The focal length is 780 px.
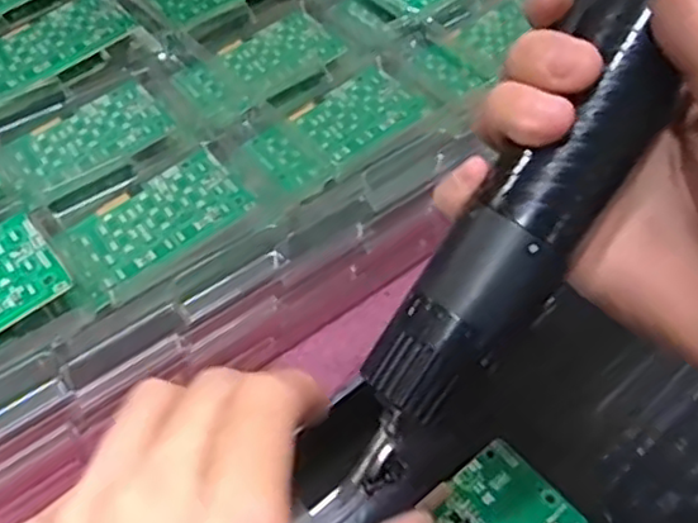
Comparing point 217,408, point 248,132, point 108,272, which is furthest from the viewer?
point 248,132

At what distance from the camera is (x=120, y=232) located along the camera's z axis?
351 mm

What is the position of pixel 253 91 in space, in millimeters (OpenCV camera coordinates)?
(-53, -94, 417)

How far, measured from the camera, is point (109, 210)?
358 mm

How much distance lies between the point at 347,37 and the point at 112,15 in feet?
0.459

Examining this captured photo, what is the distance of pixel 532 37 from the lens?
225 mm

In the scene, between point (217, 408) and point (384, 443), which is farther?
point (384, 443)

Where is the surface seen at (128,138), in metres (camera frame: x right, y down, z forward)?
(-0.112, -0.063, 0.382)

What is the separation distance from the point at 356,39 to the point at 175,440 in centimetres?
32.0

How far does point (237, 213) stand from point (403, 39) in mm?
160

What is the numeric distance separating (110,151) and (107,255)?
6.4 centimetres

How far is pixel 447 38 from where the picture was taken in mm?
444

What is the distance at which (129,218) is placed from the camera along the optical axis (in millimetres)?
355

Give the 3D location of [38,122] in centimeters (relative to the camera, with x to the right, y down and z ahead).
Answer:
(-16.2, -7.3, 39.1)

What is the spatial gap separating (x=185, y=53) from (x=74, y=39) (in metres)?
0.061

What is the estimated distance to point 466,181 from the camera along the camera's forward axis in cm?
23.8

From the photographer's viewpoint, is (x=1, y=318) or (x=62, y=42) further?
(x=62, y=42)

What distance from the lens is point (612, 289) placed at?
0.246m

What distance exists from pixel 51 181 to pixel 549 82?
0.249m

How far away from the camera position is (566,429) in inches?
14.01

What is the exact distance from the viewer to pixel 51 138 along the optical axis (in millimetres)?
385

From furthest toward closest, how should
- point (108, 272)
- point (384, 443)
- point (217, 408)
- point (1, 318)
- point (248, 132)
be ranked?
point (248, 132)
point (108, 272)
point (1, 318)
point (384, 443)
point (217, 408)
